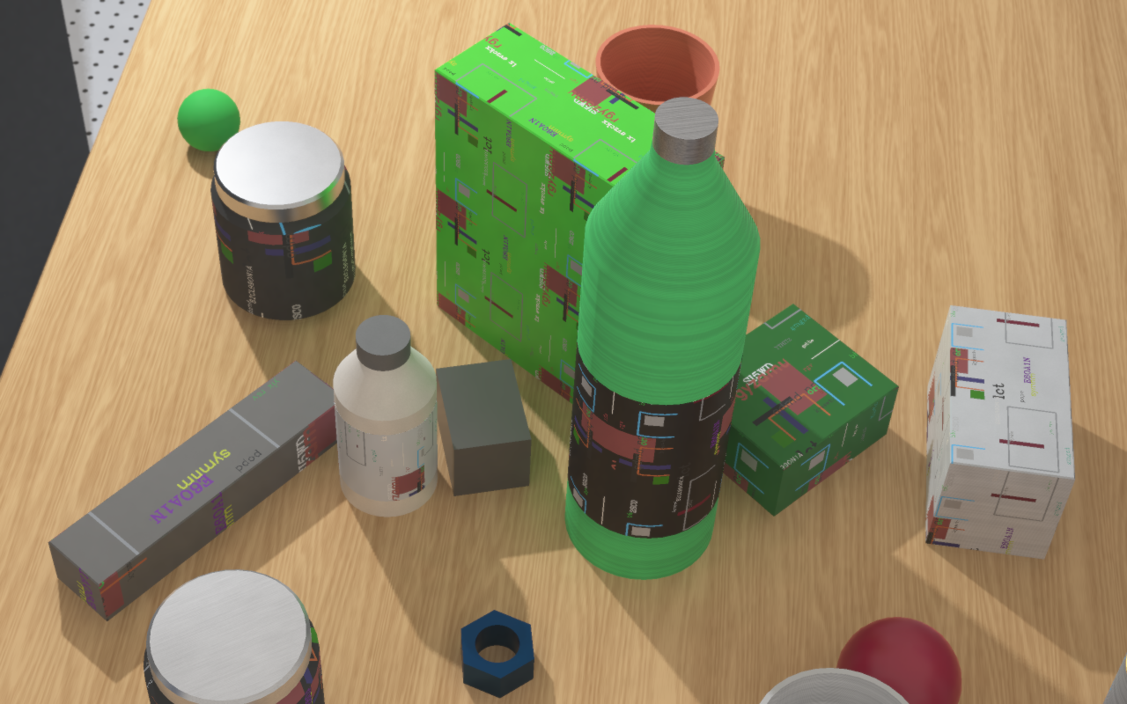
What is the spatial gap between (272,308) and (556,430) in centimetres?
19.8

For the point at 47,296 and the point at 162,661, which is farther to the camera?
the point at 47,296

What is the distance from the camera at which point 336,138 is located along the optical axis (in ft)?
4.405

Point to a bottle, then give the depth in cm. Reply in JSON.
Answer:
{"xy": [386, 421], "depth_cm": 106.0}

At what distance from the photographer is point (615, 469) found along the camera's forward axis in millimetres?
1034

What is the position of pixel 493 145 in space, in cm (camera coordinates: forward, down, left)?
(109.3, -11.8, 4.0)

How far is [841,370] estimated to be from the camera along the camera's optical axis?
45.45 inches

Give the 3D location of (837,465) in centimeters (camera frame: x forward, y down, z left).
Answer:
(115.7, 6.9, -16.5)

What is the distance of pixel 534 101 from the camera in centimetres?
107.7

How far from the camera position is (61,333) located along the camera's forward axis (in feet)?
3.968

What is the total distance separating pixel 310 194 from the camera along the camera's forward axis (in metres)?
1.157

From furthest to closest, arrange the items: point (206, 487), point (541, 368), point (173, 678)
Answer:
1. point (541, 368)
2. point (206, 487)
3. point (173, 678)

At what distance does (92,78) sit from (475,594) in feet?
4.882

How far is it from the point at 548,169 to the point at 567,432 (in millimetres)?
184

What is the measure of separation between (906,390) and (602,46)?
0.967ft

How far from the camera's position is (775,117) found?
1377 millimetres

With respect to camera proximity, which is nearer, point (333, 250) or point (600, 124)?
point (600, 124)

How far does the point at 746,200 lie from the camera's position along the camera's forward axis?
1.318 m
